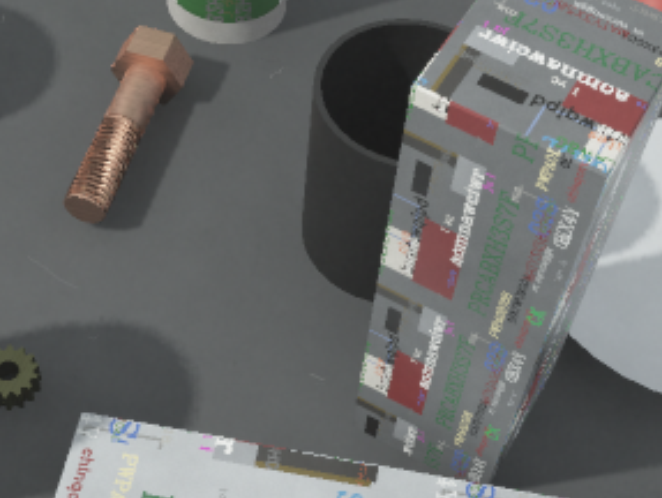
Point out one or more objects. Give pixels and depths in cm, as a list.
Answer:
- gear [10, 367]: 54.5 cm
- bolt [125, 125]: 60.4 cm

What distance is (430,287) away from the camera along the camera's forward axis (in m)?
0.45

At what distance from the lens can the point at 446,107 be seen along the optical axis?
1.239 feet

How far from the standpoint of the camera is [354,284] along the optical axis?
579 millimetres

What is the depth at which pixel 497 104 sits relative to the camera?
37.6 centimetres

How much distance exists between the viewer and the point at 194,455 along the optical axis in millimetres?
500
